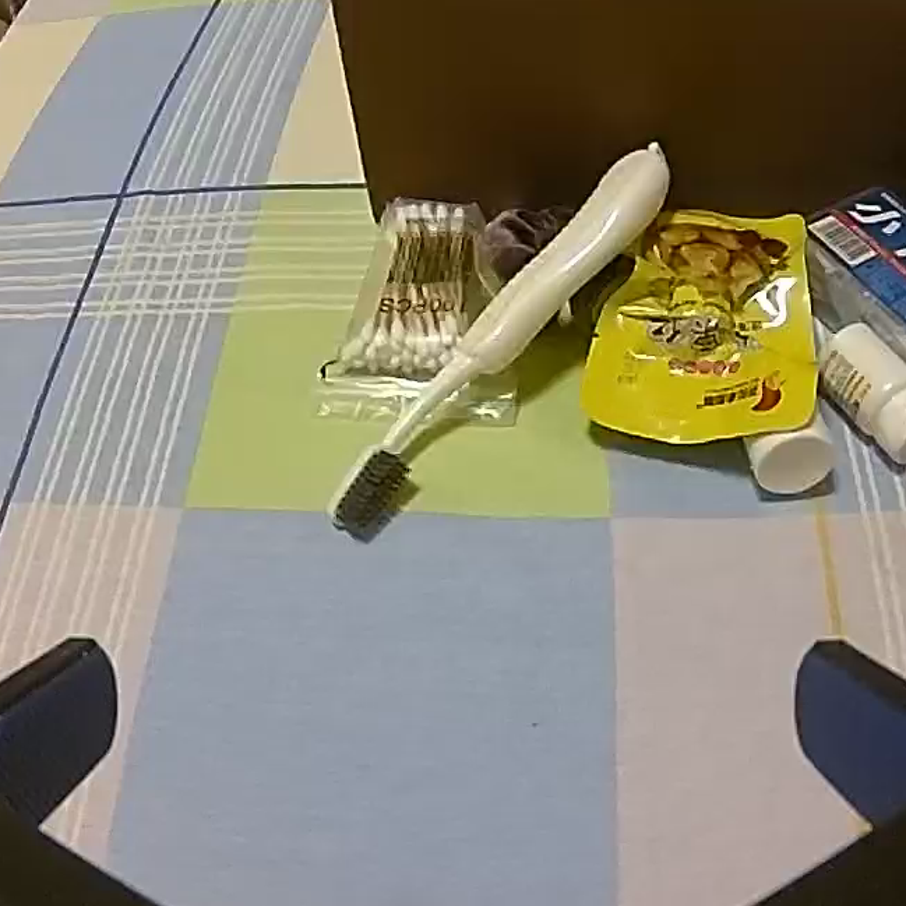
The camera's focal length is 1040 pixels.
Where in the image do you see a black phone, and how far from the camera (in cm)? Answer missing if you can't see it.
missing
Locate the checked worktop and estimate the distance from the camera (cm). Answer missing if you can't see it.
(327, 762), 29.4 cm
Where in the image do you see the yellow snack pouch, and how far from the camera (in cm)? Answer missing if you can't see it.
(701, 331), 34.8 cm
Point to a small white bottle. Answer missing if you can't see it.
(880, 384)
